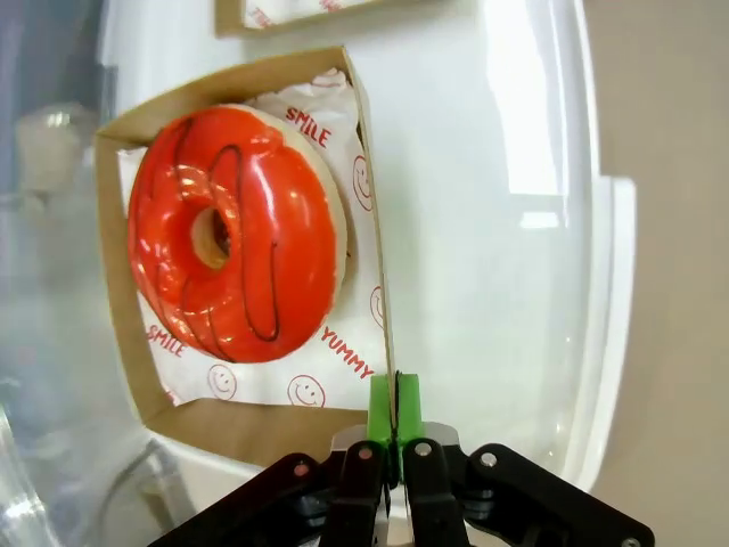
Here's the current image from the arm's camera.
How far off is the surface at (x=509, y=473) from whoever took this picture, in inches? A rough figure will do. 3 in
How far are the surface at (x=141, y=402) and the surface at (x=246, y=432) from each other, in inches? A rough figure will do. 2 in
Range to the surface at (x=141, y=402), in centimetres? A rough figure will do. 17 cm
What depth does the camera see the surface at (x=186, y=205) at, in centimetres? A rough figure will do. 13 cm
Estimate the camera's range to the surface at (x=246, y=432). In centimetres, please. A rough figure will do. 16 cm
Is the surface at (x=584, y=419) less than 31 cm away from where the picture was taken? yep
